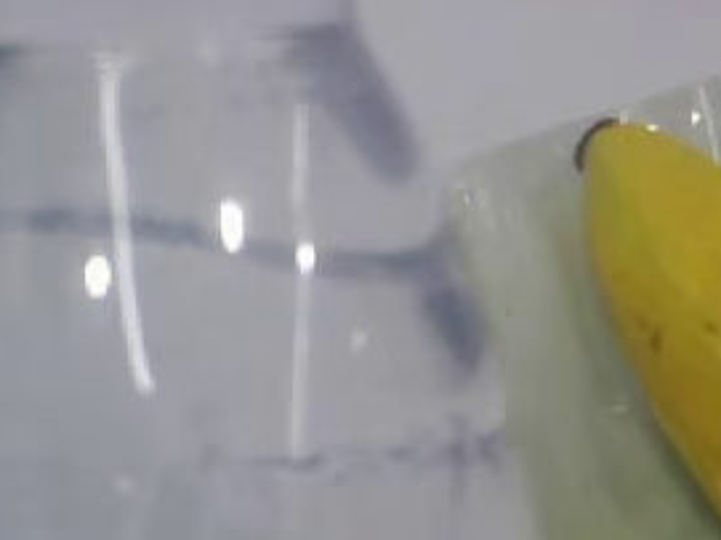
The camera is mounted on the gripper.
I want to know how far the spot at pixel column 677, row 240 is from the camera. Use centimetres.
approx. 26.3 cm
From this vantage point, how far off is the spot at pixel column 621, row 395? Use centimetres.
approx. 27.7 cm
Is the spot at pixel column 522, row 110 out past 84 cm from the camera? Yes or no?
no
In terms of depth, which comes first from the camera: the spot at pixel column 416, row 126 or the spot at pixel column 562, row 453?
the spot at pixel column 562, row 453
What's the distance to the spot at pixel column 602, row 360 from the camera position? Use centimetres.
approx. 27.6 cm
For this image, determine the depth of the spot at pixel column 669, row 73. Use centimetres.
approx. 44.0 cm
